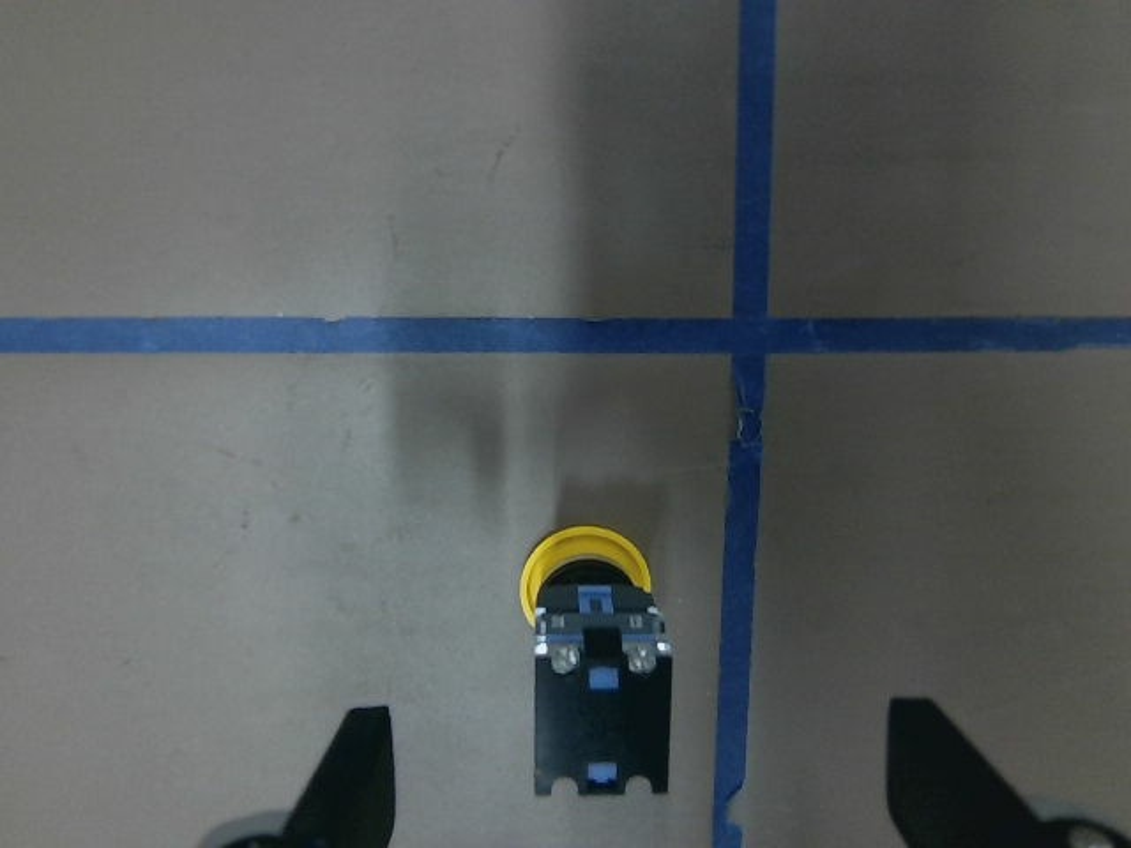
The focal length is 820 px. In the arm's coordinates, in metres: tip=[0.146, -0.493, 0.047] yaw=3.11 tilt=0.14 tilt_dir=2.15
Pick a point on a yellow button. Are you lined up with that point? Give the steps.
Yellow button: pixel (603, 681)
Going straight down, the gripper lands at: (634, 721)
Gap right in the image ~ -0.006 m
Gap up in the image ~ 0.010 m
Image right, in the arm's axes = (cos(yaw), sin(yaw)) = (cos(3.11), sin(3.11)) = (-1.000, 0.032)
Image up, in the arm's axes = (-sin(yaw), cos(yaw)) = (-0.032, -1.000)
Move = gap right * image right + gap up * image up = -0.006 * (-1.000, 0.032) + 0.010 * (-0.032, -1.000) = (0.006, -0.010) m
Target = tip + move = (0.146, -0.493) + (0.006, -0.010) = (0.152, -0.503) m
Length of the move = sqrt(0.006**2 + (-0.010)**2) = 0.012 m
Lined up (within 0.02 m)? 0.012 < 0.02, so yes
